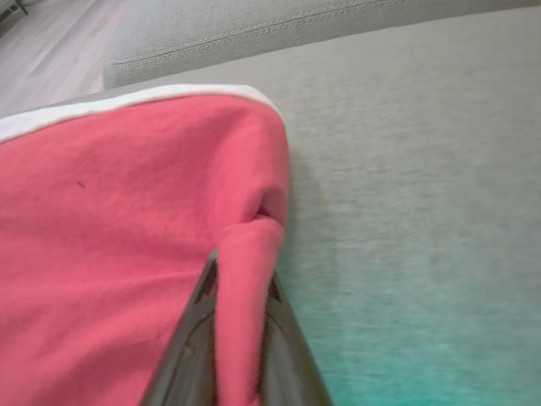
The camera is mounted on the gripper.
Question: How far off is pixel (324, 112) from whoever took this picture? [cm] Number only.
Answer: 17.4

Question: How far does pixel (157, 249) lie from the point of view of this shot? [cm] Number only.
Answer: 10.5

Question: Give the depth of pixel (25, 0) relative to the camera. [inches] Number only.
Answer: 97.9

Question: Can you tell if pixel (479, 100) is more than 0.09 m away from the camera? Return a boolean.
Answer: true

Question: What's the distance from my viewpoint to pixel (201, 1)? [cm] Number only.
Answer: 41.2

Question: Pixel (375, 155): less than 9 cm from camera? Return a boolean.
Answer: false

